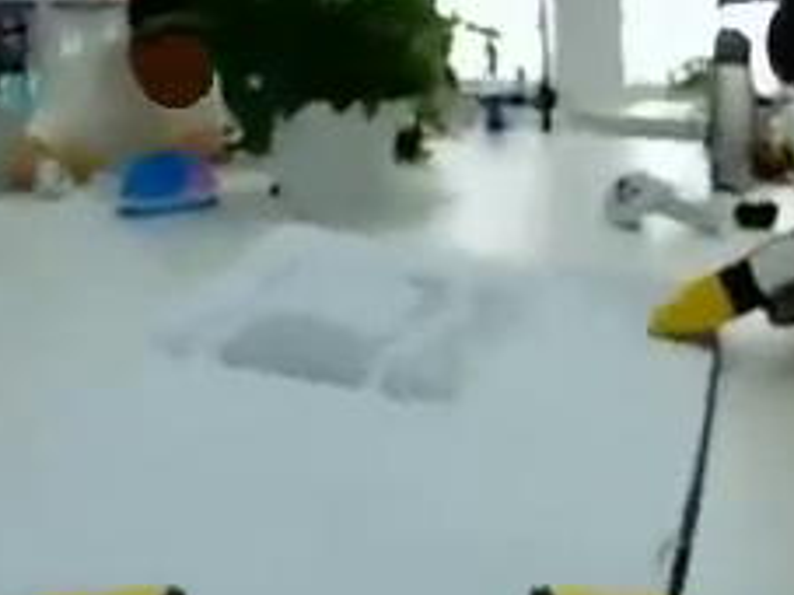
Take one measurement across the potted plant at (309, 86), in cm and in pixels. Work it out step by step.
Real size ≈ 25.1 cm
Edges: (228, 107), (449, 52)
Size in pixels = √((449 − 228)² + (107 − 52)²) = 228 px
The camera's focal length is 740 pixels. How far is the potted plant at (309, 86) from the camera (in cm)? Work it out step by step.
Distance = focal length × real size / size in pixels = 740 × 25.1 / 228 = 81.5 cm
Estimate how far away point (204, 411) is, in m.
0.334
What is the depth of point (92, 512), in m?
0.253
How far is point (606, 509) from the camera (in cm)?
24.1
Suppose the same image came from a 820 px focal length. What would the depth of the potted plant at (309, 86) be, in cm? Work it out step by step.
Distance = focal length × real size / size in pixels = 820 × 25.1 / 228 = 90.3 cm
